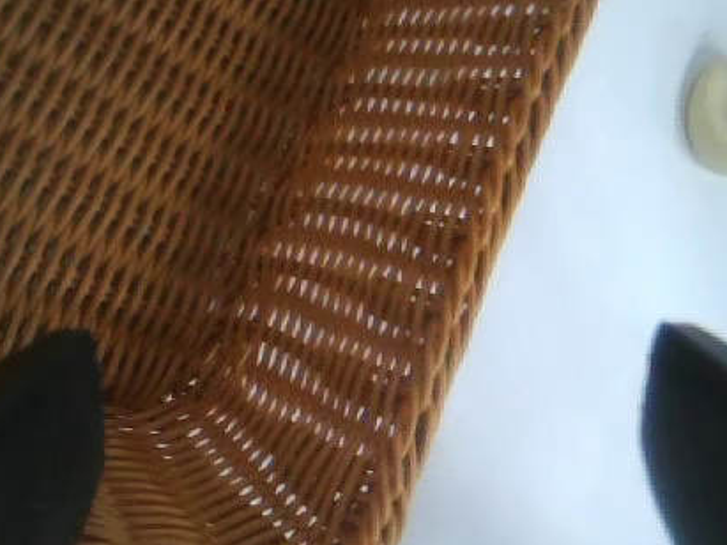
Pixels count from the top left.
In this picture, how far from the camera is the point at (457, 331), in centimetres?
25.1 centimetres
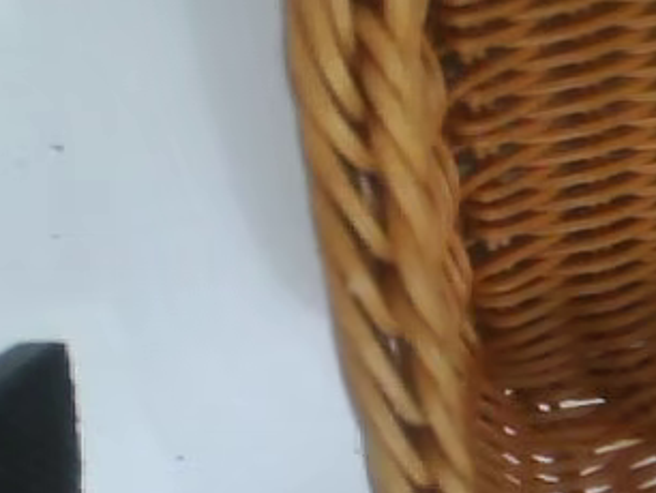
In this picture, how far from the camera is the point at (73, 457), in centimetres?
12.7 centimetres
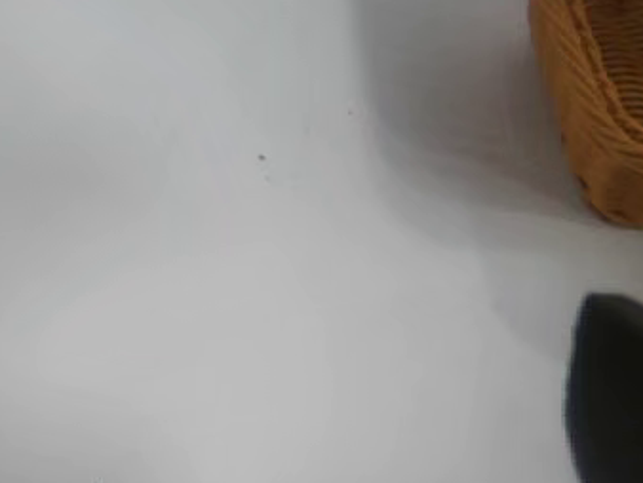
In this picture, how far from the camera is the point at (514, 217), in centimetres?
45.8 centimetres
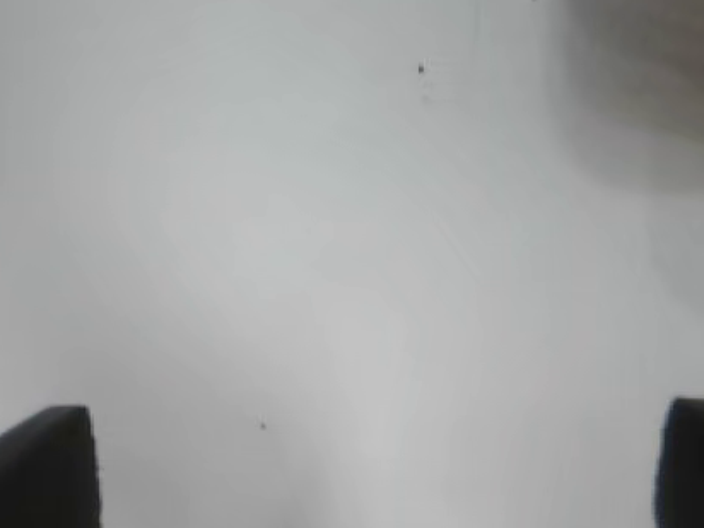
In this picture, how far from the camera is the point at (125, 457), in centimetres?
37.5 centimetres
